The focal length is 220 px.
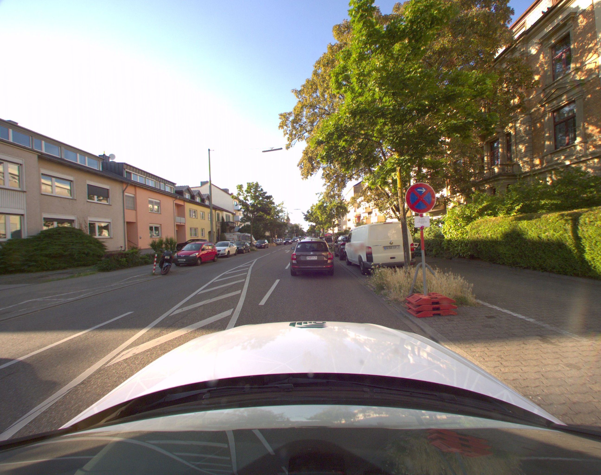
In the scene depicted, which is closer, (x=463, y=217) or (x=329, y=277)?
(x=329, y=277)

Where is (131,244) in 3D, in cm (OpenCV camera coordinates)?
(-1883, 91, 2444)

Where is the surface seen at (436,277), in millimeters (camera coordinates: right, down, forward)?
(3002, 924, 5140)

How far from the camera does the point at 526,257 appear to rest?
271 inches

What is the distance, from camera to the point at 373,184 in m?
8.07

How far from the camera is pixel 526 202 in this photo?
10701mm

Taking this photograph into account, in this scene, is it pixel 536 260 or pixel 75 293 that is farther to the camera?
pixel 75 293

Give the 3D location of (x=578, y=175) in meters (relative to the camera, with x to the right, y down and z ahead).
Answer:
(11.84, -2.59, 9.71)

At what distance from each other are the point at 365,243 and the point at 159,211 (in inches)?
1139

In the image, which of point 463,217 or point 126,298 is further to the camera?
point 463,217

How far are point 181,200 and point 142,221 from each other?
9.08 meters

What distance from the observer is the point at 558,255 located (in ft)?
19.6

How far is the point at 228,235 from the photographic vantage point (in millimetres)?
46907

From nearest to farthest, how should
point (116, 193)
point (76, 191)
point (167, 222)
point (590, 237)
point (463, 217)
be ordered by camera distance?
point (590, 237)
point (463, 217)
point (76, 191)
point (116, 193)
point (167, 222)

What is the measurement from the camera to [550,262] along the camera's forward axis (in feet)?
20.4

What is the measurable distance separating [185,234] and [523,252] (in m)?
36.8

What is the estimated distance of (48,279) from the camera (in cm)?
1054

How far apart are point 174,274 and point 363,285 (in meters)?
9.37

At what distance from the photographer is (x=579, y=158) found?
11.5m

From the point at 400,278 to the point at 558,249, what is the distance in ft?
14.3

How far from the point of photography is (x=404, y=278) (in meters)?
5.76

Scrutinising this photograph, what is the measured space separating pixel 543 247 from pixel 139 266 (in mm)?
19671

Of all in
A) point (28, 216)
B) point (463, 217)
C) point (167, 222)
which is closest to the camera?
point (463, 217)
